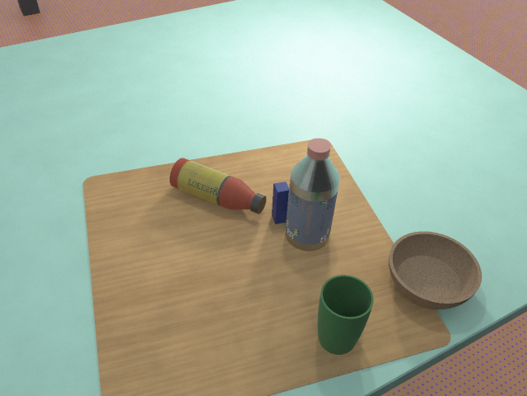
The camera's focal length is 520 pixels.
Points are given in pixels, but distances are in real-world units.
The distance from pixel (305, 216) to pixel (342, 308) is 13.6 cm.
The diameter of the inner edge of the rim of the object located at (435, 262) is 11.5 cm.
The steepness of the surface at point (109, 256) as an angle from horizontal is 0°.
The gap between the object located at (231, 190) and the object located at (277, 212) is 1.3 cm.
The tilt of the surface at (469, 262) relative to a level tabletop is 75°.
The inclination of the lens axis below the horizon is 44°.
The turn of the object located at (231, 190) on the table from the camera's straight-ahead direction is 64°.
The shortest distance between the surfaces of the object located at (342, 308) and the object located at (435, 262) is 7.5 cm.
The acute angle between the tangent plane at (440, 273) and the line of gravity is 90°.
